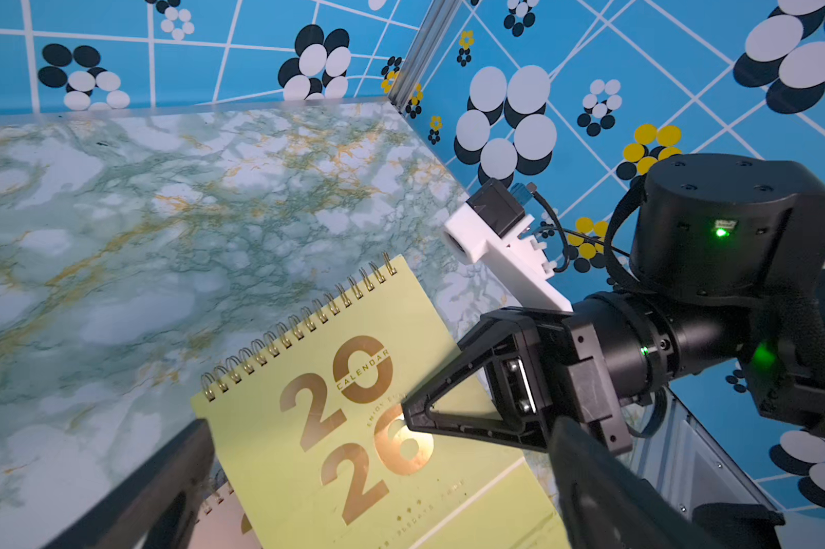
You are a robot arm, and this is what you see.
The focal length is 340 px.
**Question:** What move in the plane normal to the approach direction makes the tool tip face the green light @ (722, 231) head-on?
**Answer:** That's 6.5 inches right and 0.7 inches up.

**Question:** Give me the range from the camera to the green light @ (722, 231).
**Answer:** It's 6.5 inches away.

